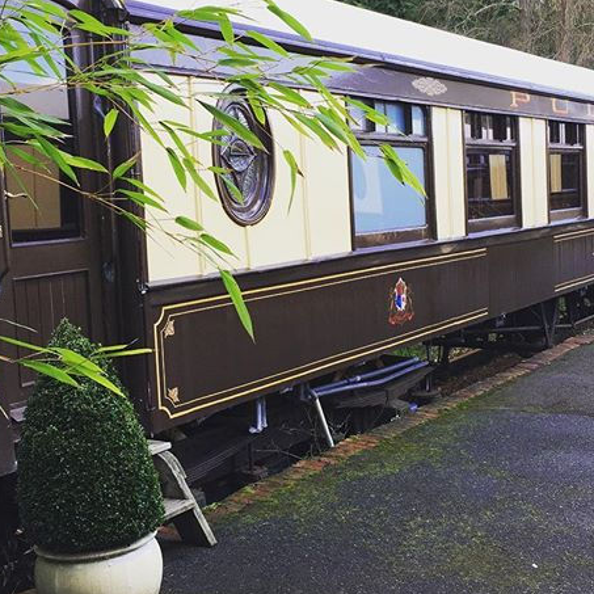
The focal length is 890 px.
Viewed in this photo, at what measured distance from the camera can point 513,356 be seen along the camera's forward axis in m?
10.5

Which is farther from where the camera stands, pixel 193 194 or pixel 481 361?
pixel 481 361

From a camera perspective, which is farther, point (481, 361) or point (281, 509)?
point (481, 361)

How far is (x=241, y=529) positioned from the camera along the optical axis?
4655mm

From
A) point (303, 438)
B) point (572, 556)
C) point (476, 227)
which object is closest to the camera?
point (572, 556)

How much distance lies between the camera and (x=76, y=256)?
422 centimetres

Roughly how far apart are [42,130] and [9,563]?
3136mm

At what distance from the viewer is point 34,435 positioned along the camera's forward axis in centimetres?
331

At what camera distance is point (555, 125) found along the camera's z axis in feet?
30.2

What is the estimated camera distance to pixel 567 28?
17.7m

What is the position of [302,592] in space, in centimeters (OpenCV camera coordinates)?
(2, 128, 391)

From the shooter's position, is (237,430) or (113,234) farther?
(237,430)

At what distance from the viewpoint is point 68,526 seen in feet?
10.5

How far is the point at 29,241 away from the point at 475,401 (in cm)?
434

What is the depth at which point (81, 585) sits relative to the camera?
3196mm

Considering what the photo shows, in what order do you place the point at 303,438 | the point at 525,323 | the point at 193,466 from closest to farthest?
the point at 193,466, the point at 303,438, the point at 525,323

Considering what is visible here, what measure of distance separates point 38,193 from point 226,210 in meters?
1.12

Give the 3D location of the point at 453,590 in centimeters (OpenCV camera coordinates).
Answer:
(67, 127, 389)

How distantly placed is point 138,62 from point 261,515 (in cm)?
319

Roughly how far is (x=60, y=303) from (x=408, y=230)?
324 cm

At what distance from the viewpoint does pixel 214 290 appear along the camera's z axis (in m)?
4.87

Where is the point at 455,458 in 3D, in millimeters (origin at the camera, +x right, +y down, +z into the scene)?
(1018, 1034, 5743)

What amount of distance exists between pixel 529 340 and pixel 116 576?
7.53 m
